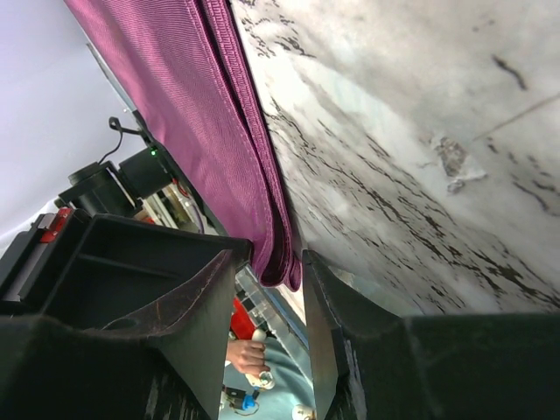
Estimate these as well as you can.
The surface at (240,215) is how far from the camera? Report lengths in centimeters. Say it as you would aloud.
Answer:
Eighteen centimetres.
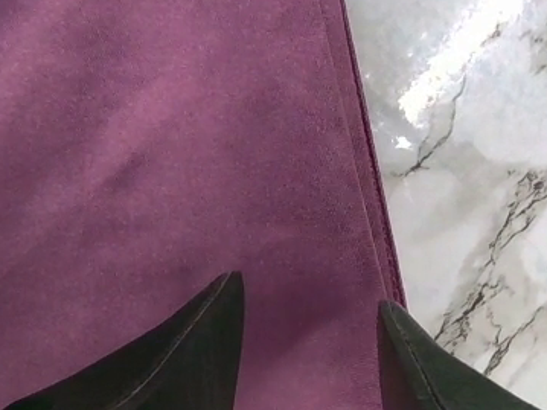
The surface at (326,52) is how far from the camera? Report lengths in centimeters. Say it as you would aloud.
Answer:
Sixteen centimetres.
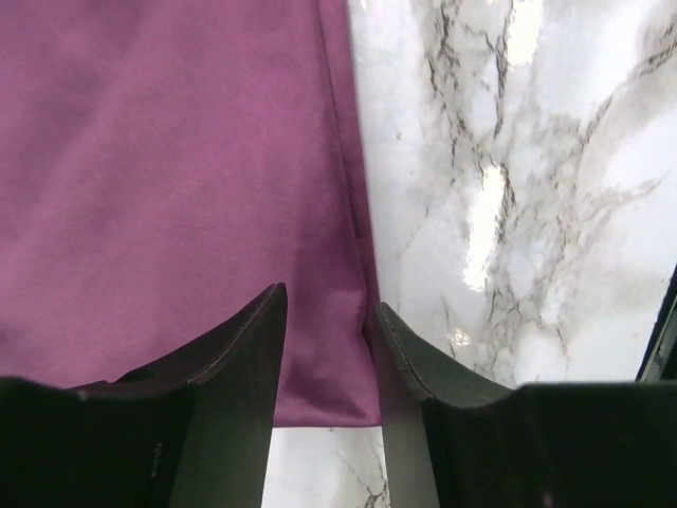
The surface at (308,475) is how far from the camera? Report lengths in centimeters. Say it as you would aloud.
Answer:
Twenty centimetres.
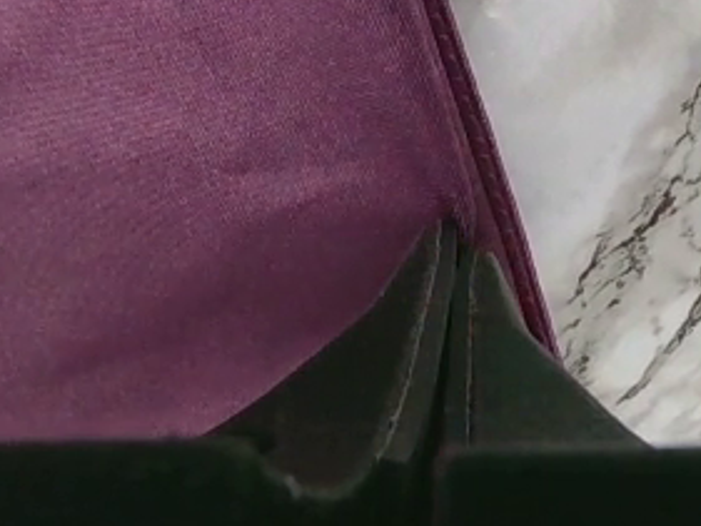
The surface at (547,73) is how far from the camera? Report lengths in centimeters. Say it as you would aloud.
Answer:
Fifteen centimetres.
